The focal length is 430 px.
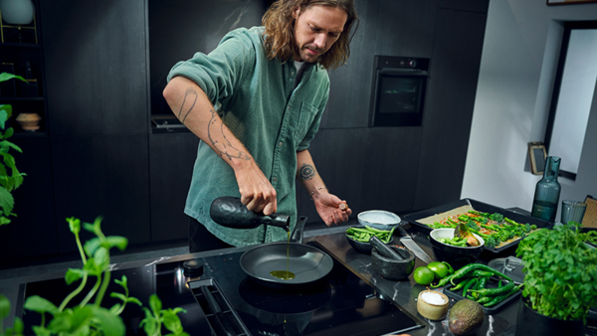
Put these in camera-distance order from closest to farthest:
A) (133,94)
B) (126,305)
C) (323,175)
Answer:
1. (126,305)
2. (133,94)
3. (323,175)

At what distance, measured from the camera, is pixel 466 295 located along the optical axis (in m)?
1.17

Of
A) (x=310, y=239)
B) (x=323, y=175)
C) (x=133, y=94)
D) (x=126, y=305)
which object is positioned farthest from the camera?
(x=323, y=175)

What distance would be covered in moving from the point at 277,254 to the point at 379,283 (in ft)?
1.05

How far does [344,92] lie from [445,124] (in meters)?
1.19

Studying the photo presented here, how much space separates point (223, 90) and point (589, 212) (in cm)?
229

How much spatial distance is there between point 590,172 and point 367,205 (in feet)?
5.96

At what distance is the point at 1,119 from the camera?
719mm

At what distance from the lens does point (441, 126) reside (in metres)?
4.16

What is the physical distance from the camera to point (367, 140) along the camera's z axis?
385 centimetres

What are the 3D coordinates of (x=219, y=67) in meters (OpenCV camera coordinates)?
(-0.24, -0.31, 1.31)

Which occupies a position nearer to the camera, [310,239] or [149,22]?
[310,239]

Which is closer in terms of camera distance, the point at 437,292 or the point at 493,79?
the point at 437,292

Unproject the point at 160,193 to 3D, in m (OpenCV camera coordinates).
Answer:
(-1.01, 0.19, 3.16)

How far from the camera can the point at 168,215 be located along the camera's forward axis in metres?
3.22

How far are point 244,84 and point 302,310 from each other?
766 millimetres

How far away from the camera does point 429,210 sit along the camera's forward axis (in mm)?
1864

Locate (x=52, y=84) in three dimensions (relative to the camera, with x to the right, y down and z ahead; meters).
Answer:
(-1.54, -0.53, 2.71)

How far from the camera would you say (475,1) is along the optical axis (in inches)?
156

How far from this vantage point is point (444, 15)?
12.7 feet

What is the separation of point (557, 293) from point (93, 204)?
287cm

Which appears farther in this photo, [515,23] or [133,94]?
[515,23]

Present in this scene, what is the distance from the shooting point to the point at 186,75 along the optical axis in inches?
47.5
